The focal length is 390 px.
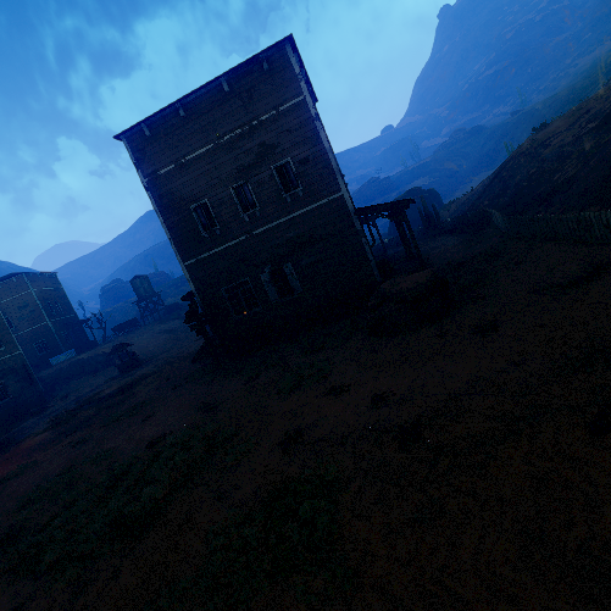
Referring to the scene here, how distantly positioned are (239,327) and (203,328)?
6.00 ft

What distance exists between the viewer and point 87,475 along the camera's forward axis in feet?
37.8

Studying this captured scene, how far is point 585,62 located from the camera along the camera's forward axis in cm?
7571

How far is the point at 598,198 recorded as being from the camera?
1549cm

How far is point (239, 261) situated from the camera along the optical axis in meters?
17.3

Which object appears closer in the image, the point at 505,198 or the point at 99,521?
the point at 99,521

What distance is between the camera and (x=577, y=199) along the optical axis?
54.7 feet

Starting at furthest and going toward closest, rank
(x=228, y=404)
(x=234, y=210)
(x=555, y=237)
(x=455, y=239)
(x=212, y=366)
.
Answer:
(x=455, y=239), (x=212, y=366), (x=234, y=210), (x=555, y=237), (x=228, y=404)

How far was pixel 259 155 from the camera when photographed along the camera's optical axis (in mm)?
16193

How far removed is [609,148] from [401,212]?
30.8ft

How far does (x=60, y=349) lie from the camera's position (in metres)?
45.0

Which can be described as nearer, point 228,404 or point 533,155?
point 228,404

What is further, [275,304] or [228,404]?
[275,304]

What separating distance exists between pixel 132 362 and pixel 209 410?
22.2 meters

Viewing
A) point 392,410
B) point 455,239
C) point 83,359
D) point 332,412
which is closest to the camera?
point 392,410

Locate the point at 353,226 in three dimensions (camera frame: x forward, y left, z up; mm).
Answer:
(16254, -1945, 3280)

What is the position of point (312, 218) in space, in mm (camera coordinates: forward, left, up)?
(16430, -283, 3631)

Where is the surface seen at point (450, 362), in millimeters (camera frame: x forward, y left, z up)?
(8641, -3171, -1259)

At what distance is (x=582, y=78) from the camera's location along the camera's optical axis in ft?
222

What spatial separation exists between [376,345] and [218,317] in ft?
28.7

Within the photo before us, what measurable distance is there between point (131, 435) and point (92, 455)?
1.35 m

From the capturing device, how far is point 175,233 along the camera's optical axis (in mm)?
17441

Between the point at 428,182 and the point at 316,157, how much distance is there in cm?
7157
